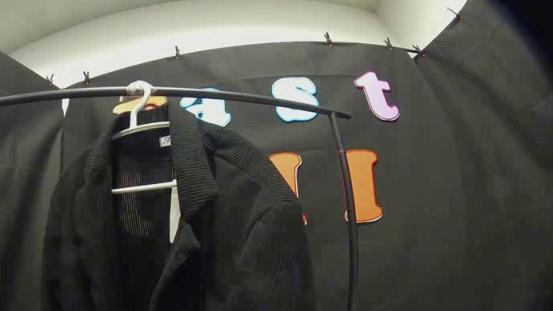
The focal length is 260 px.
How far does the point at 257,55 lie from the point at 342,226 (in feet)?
3.035

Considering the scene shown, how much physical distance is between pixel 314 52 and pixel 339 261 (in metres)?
1.038

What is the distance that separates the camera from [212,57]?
115.9cm

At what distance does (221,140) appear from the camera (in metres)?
0.310

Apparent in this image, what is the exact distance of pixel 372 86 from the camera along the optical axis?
3.557 ft

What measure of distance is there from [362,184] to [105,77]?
1.370m

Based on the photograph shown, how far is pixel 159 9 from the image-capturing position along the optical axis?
1478 millimetres

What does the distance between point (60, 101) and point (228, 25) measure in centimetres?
110.3

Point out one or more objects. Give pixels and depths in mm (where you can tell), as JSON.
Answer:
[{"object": "white hanger", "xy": [133, 117]}, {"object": "curved black rail", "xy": [234, 95], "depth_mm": 444}, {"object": "black ribbed jacket", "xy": [186, 266]}]

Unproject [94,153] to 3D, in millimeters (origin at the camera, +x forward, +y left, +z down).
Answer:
(290, 246, -12)

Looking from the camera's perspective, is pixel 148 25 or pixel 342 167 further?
pixel 148 25

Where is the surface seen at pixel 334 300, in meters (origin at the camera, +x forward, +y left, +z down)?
(0.860, -0.279, 0.614)

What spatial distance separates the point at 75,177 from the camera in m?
0.305

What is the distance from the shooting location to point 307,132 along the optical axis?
1.059 metres

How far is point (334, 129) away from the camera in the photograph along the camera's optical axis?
55.2 centimetres

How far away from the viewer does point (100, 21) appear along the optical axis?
4.622ft

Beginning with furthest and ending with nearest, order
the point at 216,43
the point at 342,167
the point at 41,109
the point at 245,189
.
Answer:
the point at 216,43 > the point at 41,109 > the point at 342,167 > the point at 245,189

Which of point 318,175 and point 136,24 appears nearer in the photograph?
point 318,175
